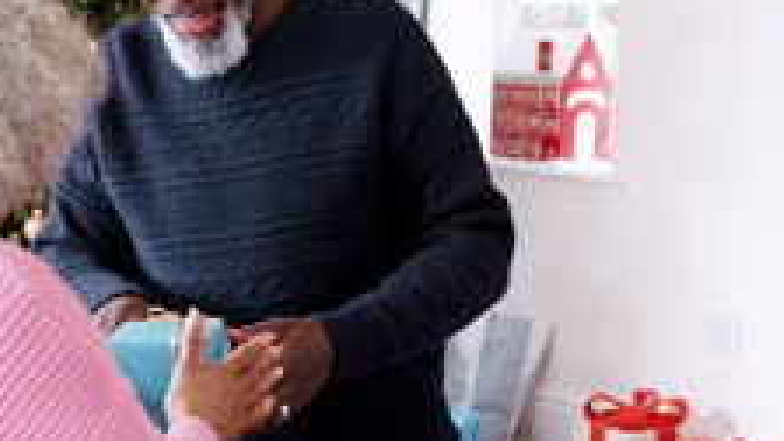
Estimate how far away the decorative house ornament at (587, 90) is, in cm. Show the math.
Opposite edges: (585, 32), (584, 166)
Physical size: about 35.7 cm
Size in the image = sqrt((585 - 584)^2 + (166 - 32)^2) = 134 px
Focal length: about 1570 px
Depth = focal length * physical size / size in the image = 1570 * 35.7 / 134 = 418.3 cm
